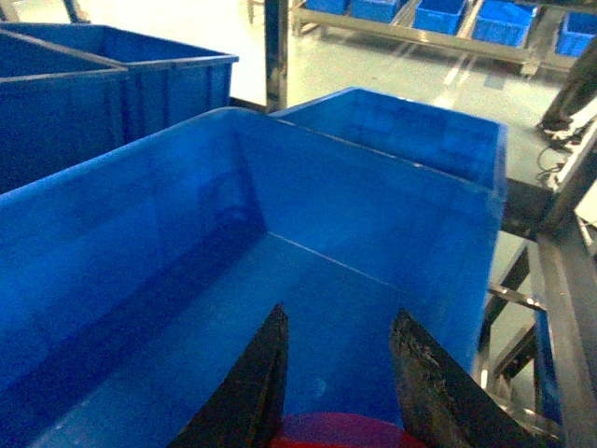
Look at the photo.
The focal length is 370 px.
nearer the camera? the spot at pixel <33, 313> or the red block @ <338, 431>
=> The closer one is the red block @ <338, 431>.
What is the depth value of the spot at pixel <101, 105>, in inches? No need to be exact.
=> I'd estimate 24 inches.
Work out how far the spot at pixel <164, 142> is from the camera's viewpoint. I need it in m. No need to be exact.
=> Estimated at 0.37 metres.
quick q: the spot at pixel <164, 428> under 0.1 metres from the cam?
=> no
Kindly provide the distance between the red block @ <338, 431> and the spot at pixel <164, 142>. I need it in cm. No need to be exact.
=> Roughly 35 centimetres.
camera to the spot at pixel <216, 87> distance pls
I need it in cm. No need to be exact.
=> 90 centimetres, roughly.
